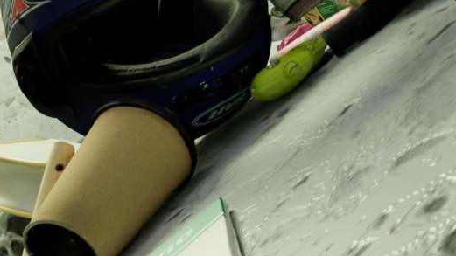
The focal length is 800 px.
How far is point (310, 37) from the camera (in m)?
0.858
